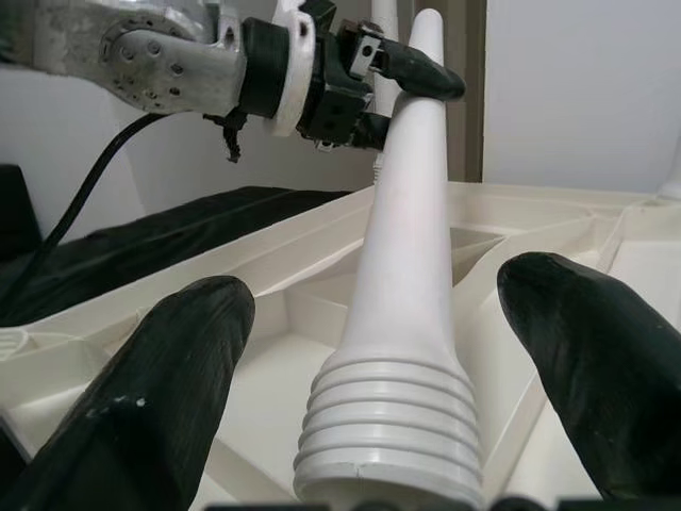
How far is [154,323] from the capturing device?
0.235 feet

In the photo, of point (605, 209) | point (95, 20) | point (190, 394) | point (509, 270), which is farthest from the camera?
point (605, 209)

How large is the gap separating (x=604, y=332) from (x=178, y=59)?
0.625 ft

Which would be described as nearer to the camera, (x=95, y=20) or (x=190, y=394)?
(x=190, y=394)

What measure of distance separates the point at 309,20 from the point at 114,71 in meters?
0.096

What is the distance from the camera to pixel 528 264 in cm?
9.3

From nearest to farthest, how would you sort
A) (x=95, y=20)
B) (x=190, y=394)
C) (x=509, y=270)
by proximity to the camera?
(x=190, y=394) < (x=509, y=270) < (x=95, y=20)

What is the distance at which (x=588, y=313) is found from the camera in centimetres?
7.1

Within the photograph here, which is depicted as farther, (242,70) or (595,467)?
(242,70)

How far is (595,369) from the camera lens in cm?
6.8

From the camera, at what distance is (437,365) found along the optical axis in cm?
10.3

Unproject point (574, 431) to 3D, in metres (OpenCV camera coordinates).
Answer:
(0.041, 0.032, 0.076)

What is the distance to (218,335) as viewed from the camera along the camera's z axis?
7.9cm

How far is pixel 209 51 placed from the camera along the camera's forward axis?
19.1cm

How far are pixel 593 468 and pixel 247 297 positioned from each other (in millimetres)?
72

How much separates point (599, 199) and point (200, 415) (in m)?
0.549

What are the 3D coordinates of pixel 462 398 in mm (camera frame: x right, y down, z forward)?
(28, 34, 98)

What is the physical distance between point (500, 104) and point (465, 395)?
0.560m

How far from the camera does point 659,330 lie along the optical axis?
0.211 feet

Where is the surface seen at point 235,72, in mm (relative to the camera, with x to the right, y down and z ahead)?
(-49, -82, 201)

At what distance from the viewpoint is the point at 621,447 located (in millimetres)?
64

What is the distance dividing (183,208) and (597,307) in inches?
34.43
